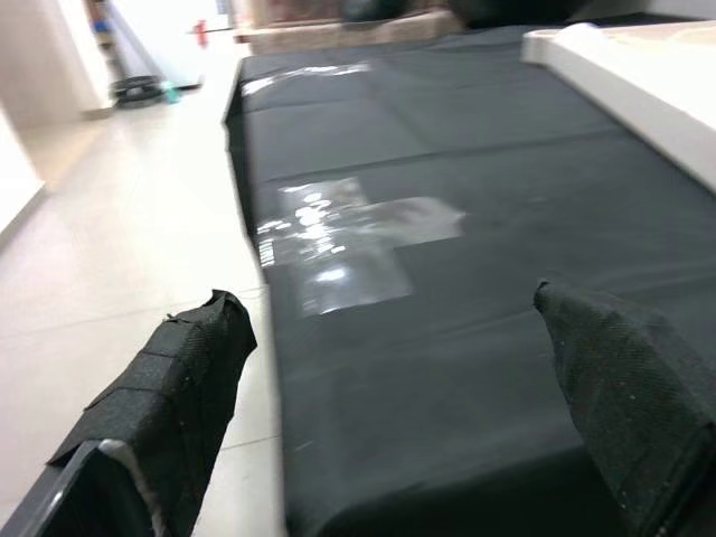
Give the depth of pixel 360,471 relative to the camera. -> 16.8 centimeters
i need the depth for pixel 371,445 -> 17.6 centimeters
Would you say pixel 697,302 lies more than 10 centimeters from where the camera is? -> Yes
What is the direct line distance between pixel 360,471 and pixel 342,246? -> 15.3 centimeters
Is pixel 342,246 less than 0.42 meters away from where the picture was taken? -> Yes
